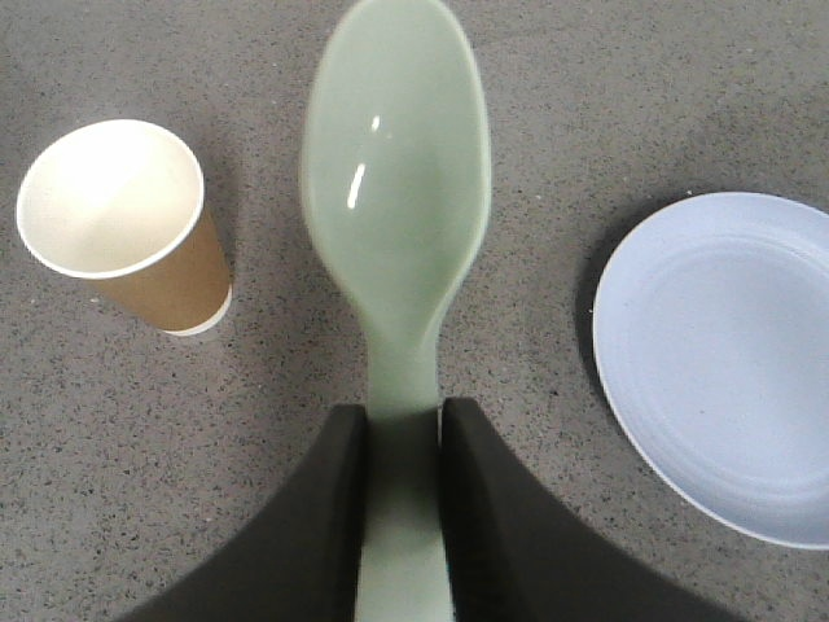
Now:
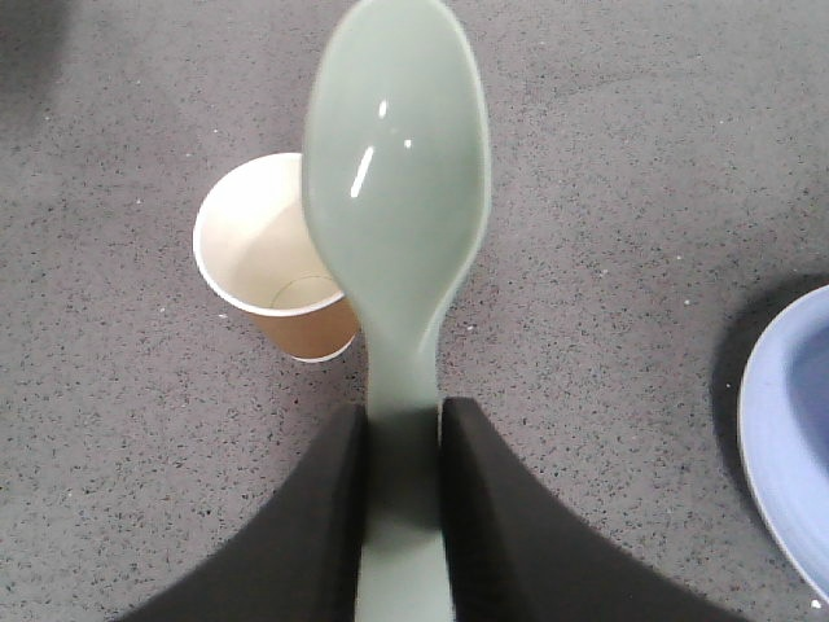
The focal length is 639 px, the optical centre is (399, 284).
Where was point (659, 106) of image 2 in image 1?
[516, 57]
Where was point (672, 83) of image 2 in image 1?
[528, 34]
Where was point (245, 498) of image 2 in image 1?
[127, 473]
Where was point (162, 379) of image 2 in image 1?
[36, 368]
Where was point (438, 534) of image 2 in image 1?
moved
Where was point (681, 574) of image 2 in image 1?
[554, 490]
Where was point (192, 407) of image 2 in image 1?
[68, 392]
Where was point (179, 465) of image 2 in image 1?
[59, 449]
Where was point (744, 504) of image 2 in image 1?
[610, 419]
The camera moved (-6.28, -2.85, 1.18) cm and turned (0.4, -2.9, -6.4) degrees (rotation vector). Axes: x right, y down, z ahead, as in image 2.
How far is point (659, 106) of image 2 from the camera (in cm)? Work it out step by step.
In image 1: (516, 57)
Lens distortion: small
With the camera's turn undone = (516, 57) rotated by (-0.4, 2.9, 6.4) degrees = (574, 76)
Disparity in x = 574 - 659 = -85 px
Pixels from centre = 574 - 399 = 175 px
Depth = (focal length * move right - pixels from centre * move ahead) / disparity = (639 * (-6.28) - 175 * 1.18) / (-85) = (-4012.92 - 206.5) / (-85) = -4219.42 / (-85) = 49.6 cm
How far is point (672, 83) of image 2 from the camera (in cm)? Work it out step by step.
In image 1: (528, 34)
Lens distortion: small
With the camera's turn undone = (528, 34) rotated by (-0.4, 2.9, 6.4) degrees = (589, 54)
Disparity in x = 589 - 672 = -83 px
Pixels from centre = 589 - 399 = 190 px
Depth = (focal length * move right - pixels from centre * move ahead) / disparity = (639 * (-6.28) - 190 * 1.18) / (-83) = (-4012.92 - 224.2) / (-83) = -4237.12 / (-83) = 51.0 cm
